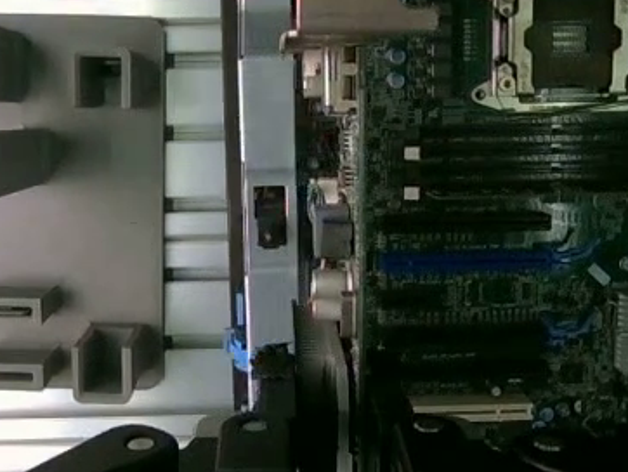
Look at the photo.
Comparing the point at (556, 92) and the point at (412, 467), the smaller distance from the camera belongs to the point at (412, 467).
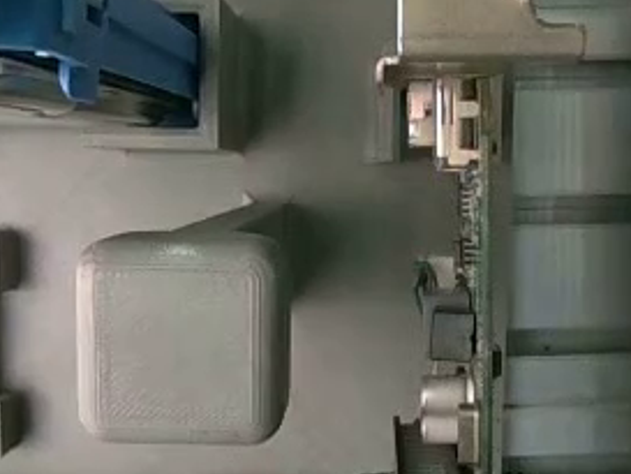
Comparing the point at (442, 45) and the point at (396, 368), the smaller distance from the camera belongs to the point at (442, 45).
